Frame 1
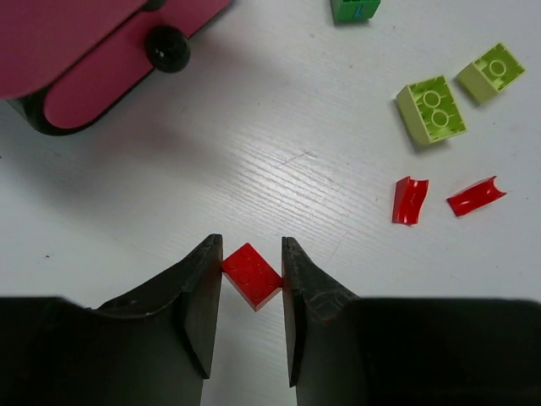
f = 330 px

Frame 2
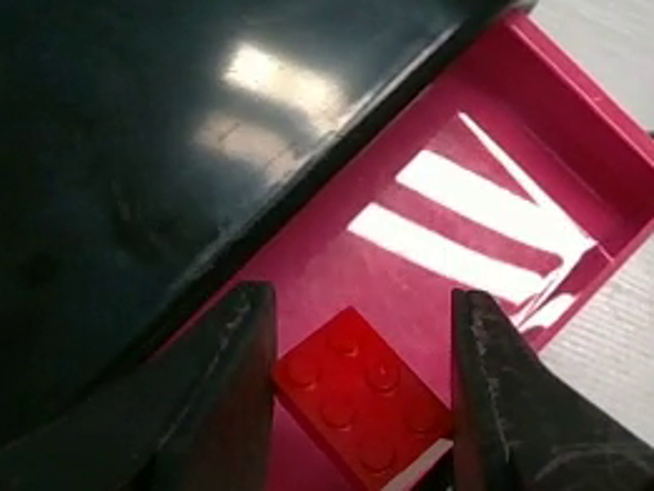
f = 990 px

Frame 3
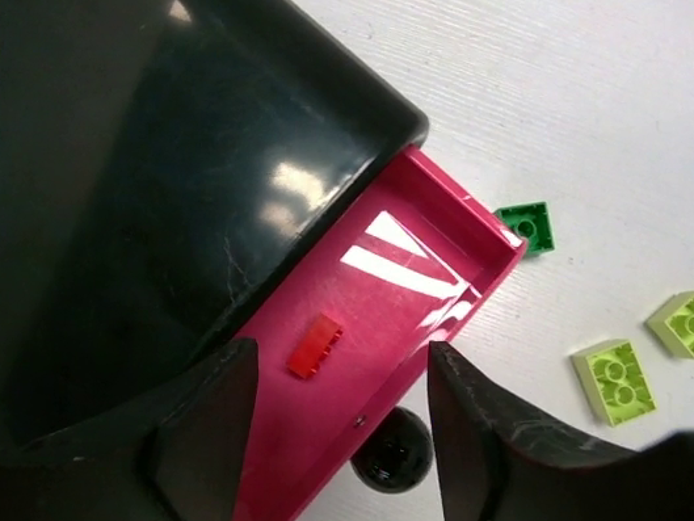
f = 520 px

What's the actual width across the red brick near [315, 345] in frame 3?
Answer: About 0.5 inches
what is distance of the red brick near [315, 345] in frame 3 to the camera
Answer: About 7.5 inches
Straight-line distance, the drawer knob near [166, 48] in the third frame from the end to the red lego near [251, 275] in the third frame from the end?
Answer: About 6.6 inches
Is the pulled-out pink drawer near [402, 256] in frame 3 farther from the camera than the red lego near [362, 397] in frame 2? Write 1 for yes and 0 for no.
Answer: 1
